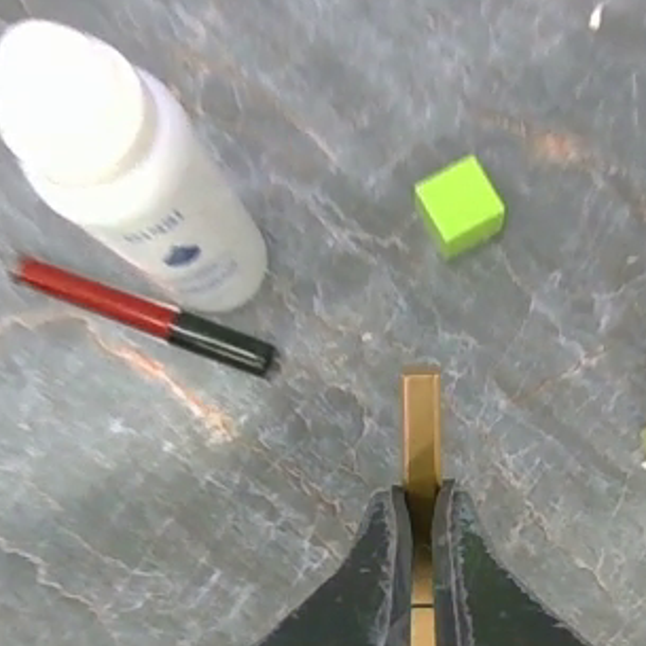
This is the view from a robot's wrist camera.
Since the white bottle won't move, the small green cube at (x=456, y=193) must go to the left in the image to meet it.
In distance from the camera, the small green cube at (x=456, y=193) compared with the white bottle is farther.
